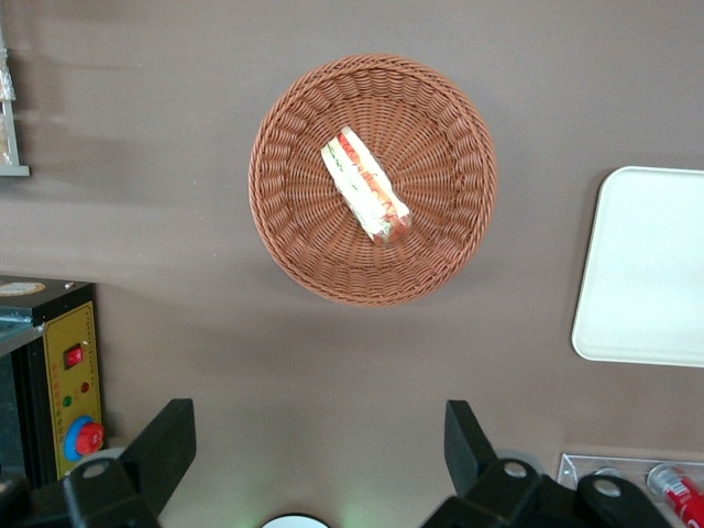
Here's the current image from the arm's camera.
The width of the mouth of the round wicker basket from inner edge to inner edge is 10.8 inches.
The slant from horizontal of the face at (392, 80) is 62°.
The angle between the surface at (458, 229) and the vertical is 33°.
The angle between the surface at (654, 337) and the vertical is 90°.
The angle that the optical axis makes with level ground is 77°.
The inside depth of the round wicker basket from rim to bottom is 1.8 inches.
